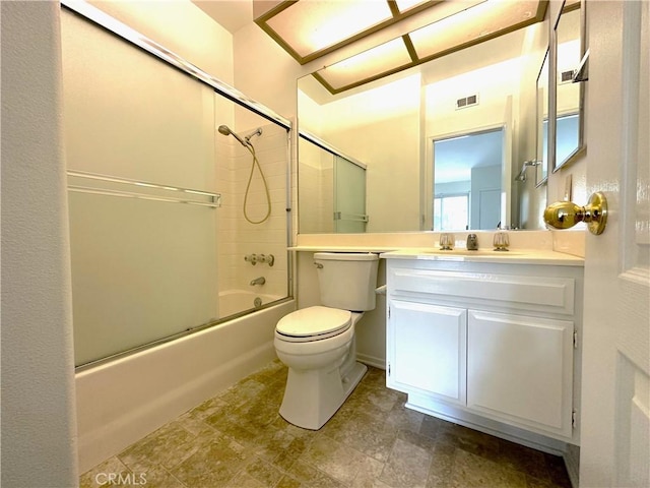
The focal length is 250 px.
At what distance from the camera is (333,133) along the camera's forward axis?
1.98 metres

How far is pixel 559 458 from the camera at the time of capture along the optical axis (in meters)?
1.01

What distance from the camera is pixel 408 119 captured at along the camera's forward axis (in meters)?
1.70

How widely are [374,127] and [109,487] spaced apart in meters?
2.25

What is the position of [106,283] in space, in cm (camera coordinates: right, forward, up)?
(-102, 117, -18)

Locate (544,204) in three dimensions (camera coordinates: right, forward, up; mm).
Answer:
(1094, 1253, 195)

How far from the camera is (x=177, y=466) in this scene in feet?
3.24

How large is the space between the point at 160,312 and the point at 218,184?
1.23 m

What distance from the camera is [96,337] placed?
1.09 m

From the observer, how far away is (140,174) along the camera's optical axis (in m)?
1.29

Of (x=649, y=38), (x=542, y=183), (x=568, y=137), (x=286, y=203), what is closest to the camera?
(x=649, y=38)

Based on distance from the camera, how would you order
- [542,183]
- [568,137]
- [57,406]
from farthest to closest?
1. [542,183]
2. [568,137]
3. [57,406]

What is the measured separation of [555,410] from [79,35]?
240 cm

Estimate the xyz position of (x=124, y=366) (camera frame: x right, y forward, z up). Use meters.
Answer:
(-0.87, 1.09, -0.53)

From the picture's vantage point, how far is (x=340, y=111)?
77.0 inches

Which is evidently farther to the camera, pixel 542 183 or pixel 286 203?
pixel 286 203

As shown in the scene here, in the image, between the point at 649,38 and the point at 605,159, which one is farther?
the point at 605,159

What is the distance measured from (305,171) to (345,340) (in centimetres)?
140

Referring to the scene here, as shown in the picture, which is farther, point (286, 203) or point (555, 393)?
point (286, 203)

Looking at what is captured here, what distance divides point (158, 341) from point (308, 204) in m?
1.36

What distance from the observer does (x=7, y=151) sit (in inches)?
12.3

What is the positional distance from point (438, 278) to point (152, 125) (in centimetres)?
162

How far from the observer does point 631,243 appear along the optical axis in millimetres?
336
